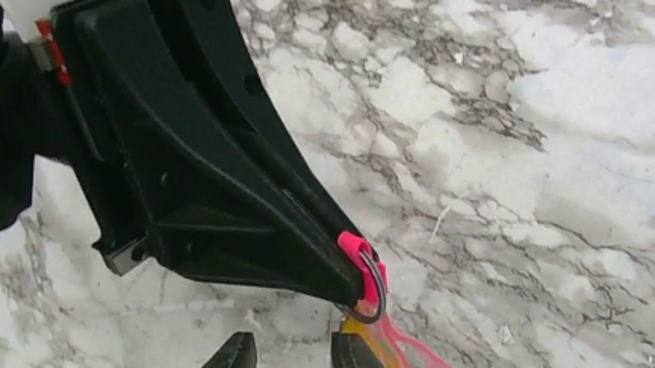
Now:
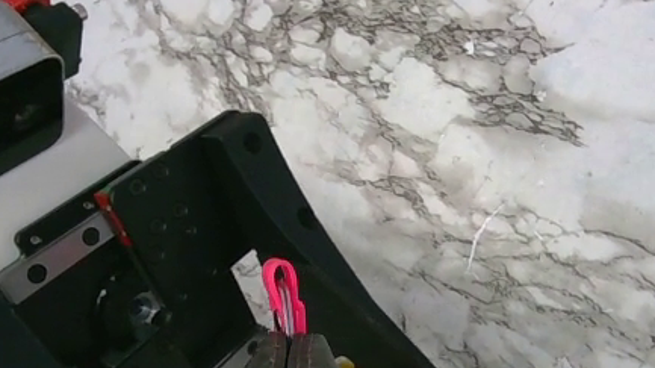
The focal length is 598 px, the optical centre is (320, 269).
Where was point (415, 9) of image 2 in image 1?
[415, 19]
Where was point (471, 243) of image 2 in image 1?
[436, 219]
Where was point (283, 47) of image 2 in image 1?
[287, 29]
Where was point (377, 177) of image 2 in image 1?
[358, 153]
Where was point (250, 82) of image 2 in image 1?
hidden
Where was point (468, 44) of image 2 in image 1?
[457, 55]
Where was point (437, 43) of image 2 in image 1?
[431, 49]
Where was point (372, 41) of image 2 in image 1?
[372, 38]
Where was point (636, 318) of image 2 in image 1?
[571, 298]
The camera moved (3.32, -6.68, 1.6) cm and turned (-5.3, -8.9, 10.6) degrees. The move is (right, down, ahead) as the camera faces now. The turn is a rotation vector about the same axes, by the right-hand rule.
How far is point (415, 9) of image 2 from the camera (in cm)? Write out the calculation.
Same point in image 1: (415, 19)
Lens distortion: small
Without the rotation = (415, 19) rotated by (5.3, 8.9, -10.6) degrees = (462, -82)
Parallax in y = -82 - 9 = -91 px
Pixels from centre = -82 - 269 = -351 px
Depth = (focal length · move down - pixels from centre · move ahead) / parallax = (598 · (-6.68) - (-351) · 1.6) / (-91) = (-3994.64 - (-561.6)) / (-91) = -3433.04 / (-91) = 37.7 cm
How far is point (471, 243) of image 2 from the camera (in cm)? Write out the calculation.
Same point in image 1: (436, 219)
Lens distortion: small
Without the rotation = (436, 219) rotated by (5.3, 8.9, -10.6) degrees = (521, 129)
Parallax in y = 129 - 243 = -114 px
Pixels from centre = 129 - 269 = -140 px
Depth = (focal length · move down - pixels from centre · move ahead) / parallax = (598 · (-6.68) - (-140) · 1.6) / (-114) = (-3994.64 - (-224)) / (-114) = -3770.64 / (-114) = 33.1 cm
